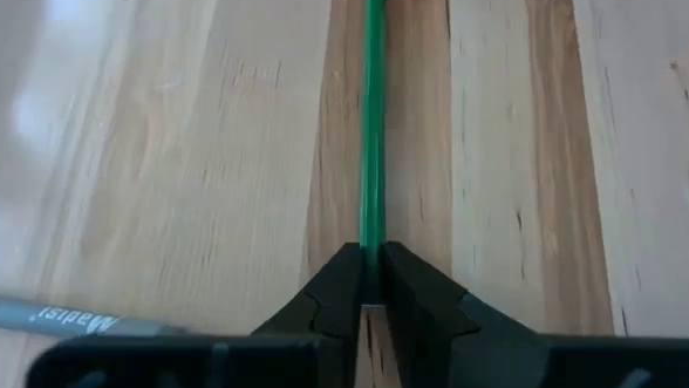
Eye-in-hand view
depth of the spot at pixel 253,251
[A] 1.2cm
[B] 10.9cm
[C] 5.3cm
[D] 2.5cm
[B] 10.9cm
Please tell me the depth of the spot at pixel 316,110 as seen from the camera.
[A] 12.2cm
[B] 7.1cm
[A] 12.2cm
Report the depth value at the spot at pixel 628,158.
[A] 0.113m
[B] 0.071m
[A] 0.113m
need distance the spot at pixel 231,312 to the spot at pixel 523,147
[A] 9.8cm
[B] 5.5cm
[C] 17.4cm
[A] 9.8cm
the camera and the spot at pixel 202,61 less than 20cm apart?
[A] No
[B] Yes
[B] Yes
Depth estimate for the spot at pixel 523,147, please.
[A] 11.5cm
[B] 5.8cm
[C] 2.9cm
[A] 11.5cm
